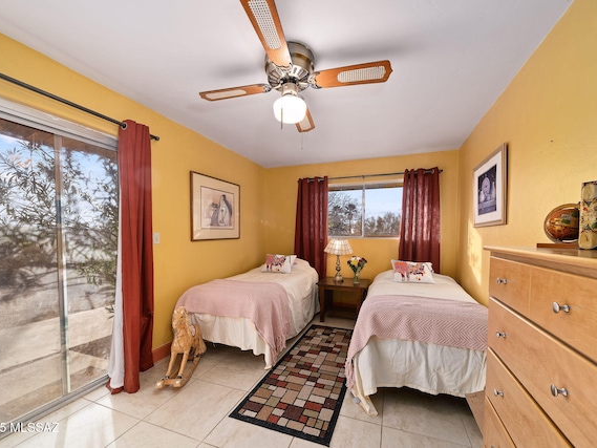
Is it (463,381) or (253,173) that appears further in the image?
(253,173)

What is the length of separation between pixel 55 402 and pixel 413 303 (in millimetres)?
2702

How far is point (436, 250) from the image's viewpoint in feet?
10.7

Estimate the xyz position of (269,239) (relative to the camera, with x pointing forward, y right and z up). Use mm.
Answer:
(4348, -523, -287)

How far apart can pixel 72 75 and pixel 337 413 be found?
3048mm

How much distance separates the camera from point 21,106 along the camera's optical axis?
1.51 meters

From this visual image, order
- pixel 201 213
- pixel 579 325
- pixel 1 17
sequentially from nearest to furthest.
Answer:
pixel 579 325
pixel 1 17
pixel 201 213

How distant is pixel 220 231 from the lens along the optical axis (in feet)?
10.4

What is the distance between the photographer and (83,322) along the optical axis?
1.88 metres

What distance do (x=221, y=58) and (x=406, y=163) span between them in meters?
2.86

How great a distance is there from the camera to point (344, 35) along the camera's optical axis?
138 centimetres

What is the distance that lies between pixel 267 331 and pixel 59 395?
1510 millimetres

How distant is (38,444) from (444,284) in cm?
343

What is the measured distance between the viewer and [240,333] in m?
2.24

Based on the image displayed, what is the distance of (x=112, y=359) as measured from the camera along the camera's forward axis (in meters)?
1.90

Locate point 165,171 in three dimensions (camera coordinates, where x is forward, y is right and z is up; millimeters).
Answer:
(2424, -1325, 522)

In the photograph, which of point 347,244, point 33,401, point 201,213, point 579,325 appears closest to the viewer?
point 579,325

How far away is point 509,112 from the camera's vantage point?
5.84 feet

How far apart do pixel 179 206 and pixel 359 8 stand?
2.28 m

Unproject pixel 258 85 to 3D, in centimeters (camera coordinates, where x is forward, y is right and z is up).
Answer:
(155, -25, 89)

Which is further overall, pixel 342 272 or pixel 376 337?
pixel 342 272

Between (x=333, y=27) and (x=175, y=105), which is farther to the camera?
(x=175, y=105)

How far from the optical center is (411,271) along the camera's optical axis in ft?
9.51
